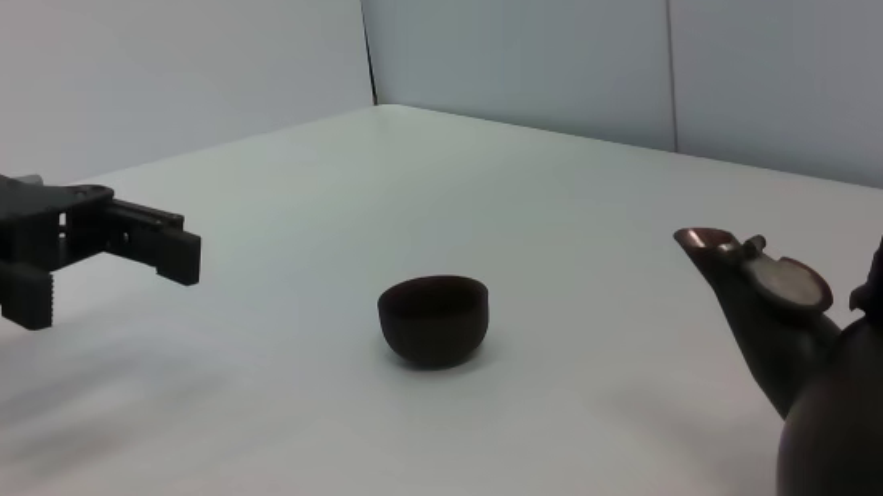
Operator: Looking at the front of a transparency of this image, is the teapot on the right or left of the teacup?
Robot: right
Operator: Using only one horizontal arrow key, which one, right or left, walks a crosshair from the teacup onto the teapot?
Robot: right
